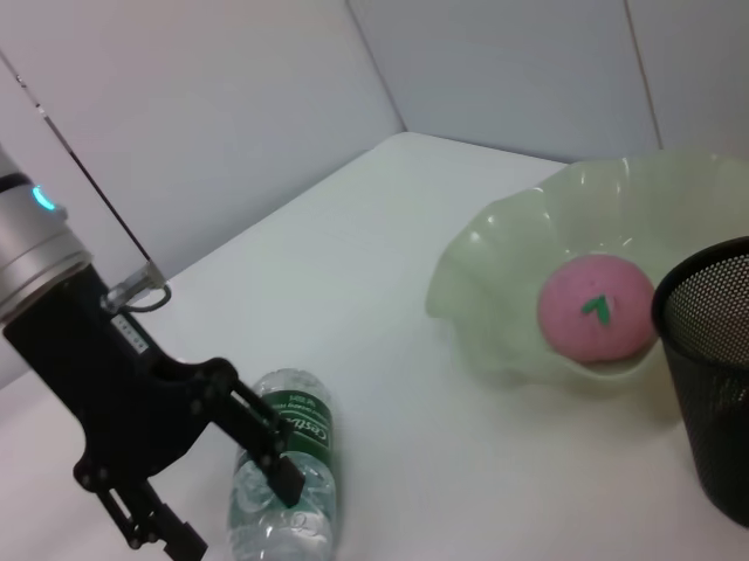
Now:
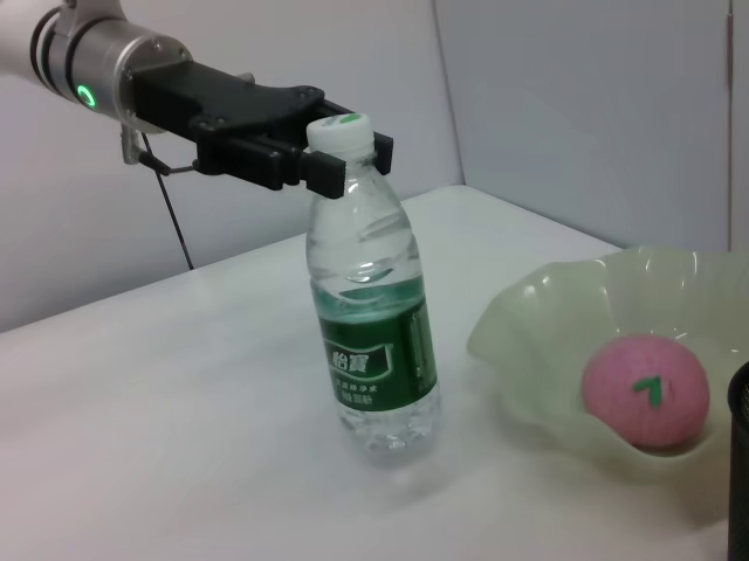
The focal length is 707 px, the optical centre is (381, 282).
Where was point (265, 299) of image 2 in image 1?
[236, 297]
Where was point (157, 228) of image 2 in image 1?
[117, 251]
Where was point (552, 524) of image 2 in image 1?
[535, 455]
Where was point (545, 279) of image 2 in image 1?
[490, 219]
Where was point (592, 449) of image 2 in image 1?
[558, 376]
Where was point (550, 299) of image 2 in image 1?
[497, 239]
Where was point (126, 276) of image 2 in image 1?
hidden
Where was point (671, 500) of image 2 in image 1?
[638, 407]
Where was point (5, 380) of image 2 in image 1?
[9, 436]
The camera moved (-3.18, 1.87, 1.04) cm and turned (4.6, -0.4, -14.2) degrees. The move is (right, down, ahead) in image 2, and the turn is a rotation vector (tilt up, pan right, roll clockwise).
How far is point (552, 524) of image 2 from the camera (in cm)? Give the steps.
Same point in image 1: (535, 455)
Lens distortion: small
Corrected for the turn = (535, 455) rotated by (-4.6, 0.4, 14.2) degrees = (489, 551)
Parallax in x = 489 - 552 = -63 px
Pixels from centre = 489 - 381 = 108 px
Depth = (focal length · move right - pixels from centre · move ahead) / parallax = (707 · (-3.18) - 108 · 1.04) / (-63) = (-2248.26 - 112.32) / (-63) = -2360.58 / (-63) = 37.5 cm
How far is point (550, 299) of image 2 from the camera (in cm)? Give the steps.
Same point in image 1: (497, 239)
Lens distortion: small
Corrected for the turn = (497, 239) rotated by (-4.6, 0.4, 14.2) degrees = (502, 326)
Parallax in x = 502 - 550 = -48 px
Pixels from centre = 502 - 381 = 121 px
Depth = (focal length · move right - pixels from centre · move ahead) / parallax = (707 · (-3.18) - 121 · 1.04) / (-48) = (-2248.26 - 125.84) / (-48) = -2374.1 / (-48) = 49.5 cm
